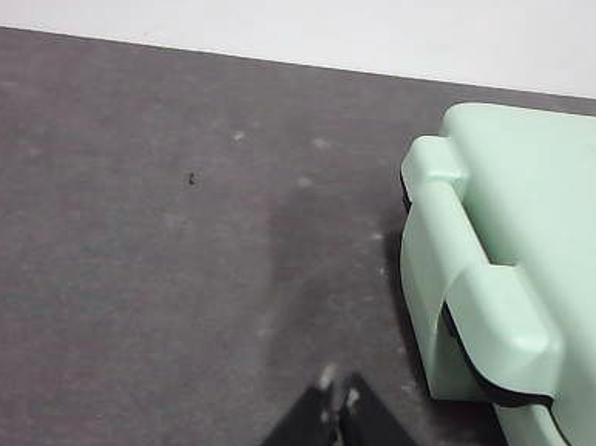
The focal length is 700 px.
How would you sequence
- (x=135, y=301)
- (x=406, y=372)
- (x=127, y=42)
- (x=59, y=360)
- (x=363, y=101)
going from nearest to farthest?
(x=59, y=360) → (x=406, y=372) → (x=135, y=301) → (x=363, y=101) → (x=127, y=42)

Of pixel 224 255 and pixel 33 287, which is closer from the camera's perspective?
pixel 33 287

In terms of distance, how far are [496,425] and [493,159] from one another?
0.402ft

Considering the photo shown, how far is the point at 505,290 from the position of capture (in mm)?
250

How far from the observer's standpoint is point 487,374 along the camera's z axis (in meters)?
0.235

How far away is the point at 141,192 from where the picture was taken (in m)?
0.434

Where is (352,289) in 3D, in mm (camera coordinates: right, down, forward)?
(29, 35, 372)

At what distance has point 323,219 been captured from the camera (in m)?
0.433

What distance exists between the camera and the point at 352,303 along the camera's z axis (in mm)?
362

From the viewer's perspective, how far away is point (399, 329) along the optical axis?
347mm

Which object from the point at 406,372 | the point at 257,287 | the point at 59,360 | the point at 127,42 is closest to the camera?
the point at 59,360

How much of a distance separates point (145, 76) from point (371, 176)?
235mm

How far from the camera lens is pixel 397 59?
707 millimetres

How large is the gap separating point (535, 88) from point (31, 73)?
491 mm

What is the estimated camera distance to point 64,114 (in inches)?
20.32

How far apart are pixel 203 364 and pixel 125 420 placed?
4.3 cm

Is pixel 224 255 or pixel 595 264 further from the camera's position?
pixel 224 255

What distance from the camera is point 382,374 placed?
31.6 cm

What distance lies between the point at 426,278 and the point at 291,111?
0.314 meters

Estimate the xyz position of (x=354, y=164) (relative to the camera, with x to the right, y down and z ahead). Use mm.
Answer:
(41, -43, 510)

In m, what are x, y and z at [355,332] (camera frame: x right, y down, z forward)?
(0.028, 0.054, 0.340)

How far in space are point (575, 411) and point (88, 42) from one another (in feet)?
1.918
